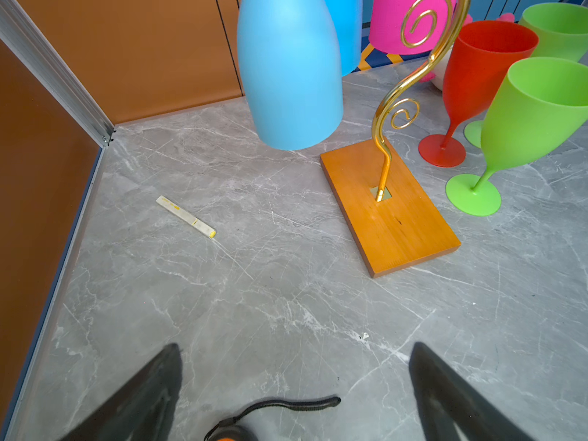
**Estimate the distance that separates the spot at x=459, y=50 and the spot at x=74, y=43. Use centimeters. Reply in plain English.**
Measured in 3D, the distance from the spot at x=459, y=50 to the spot at x=74, y=43 is 65.5 cm.

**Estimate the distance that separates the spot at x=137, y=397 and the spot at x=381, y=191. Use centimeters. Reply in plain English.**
Measured in 3D, the distance from the spot at x=137, y=397 to the spot at x=381, y=191 is 34.9 cm.

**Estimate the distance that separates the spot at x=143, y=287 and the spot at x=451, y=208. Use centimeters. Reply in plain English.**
Measured in 3D, the distance from the spot at x=143, y=287 to the spot at x=451, y=208 is 46.0 cm.

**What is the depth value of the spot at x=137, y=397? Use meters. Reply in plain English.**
From the viewpoint of this photo, the spot at x=137, y=397 is 0.069 m away.

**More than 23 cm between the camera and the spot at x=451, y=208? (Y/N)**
Y.

